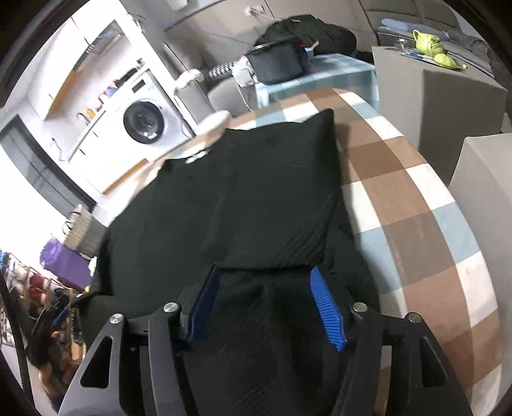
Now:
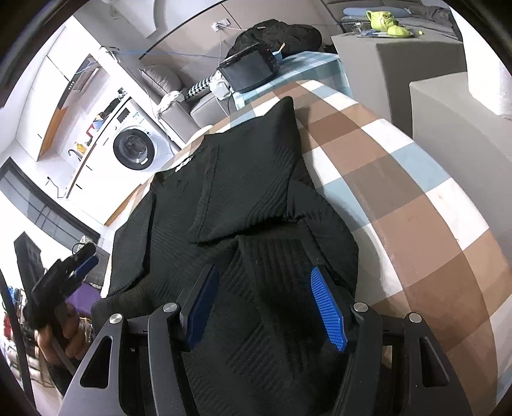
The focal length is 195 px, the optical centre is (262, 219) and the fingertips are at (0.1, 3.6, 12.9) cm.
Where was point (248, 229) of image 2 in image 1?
[274, 269]
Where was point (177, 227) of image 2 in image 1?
[185, 235]
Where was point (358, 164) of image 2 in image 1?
[399, 215]
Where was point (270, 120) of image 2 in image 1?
[307, 133]
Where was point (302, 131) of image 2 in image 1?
[341, 156]
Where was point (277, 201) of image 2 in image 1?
[313, 249]
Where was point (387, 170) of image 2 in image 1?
[426, 230]
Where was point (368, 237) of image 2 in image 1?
[395, 303]
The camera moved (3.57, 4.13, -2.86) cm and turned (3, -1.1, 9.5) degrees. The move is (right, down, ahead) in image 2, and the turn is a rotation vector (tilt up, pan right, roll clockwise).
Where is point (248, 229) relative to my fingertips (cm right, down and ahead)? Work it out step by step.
Match in image 1: (274, 269)
Lens distortion: small
Corrected for the turn = (274, 269) rotated by (-3, 1.1, -9.5) degrees = (287, 277)
Shift in y = 277 - 229 = 48 px
Pixels from centre = 277 - 219 = 58 px
Depth = (focal length × move down - pixels from centre × move ahead) / shift = (195 × 4.13 - 58 × (-2.86)) / 48 = (805.35 - (-165.88)) / 48 = 971.23 / 48 = 20.2 cm
Right of the camera = (x - centre x) × depth / focal length = (248 - 262) × 20.2 / 195 = -1.5 cm
Down from the camera = (y - centre y) × depth / focal length = (229 - 219) × 20.2 / 195 = 1.0 cm
From the fingertips = (right, down, depth) - fingertips = (-1.5, 1.0, 20.2) - (0.1, 3.6, 12.9) = (-1.6, -2.6, 7.3) cm
If I closed now, would that point be between the fingertips? no
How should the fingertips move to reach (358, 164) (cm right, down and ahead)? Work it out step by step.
Match in image 1: (399, 215)
Lens distortion: too large to triangulate
Depth ≈ 18.9 cm
Right of the camera ≈ 10.5 cm
Down from the camera ≈ -6.1 cm
From the fingertips = (right, down, depth) - fingertips = (10.5, -6.1, 18.9) - (0.1, 3.6, 12.9) = (10.4, -9.7, 6.0) cm
If I closed now, would that point be between the fingertips? no
